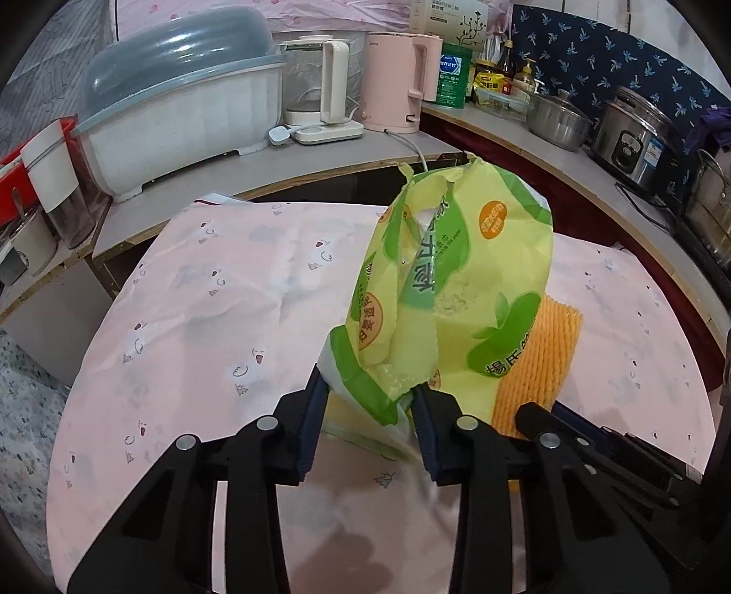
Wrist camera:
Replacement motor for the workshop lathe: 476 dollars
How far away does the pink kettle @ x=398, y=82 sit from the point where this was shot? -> 0.461 m.
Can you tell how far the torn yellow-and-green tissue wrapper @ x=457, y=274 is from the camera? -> 0.113 m.
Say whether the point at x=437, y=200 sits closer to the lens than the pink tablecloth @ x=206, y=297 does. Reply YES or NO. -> YES.
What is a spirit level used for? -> A spirit level is used to check whether a surface is perfectly horizontal or vertical.
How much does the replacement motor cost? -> The replacement motor costs 476 dollars.
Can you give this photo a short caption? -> Gripper holding a crumpled plastic wrapper
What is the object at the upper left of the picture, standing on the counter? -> It is a white plastic storage box with a domed grey-blue lid.
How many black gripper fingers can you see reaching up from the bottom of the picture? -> There are two black gripper fingers.
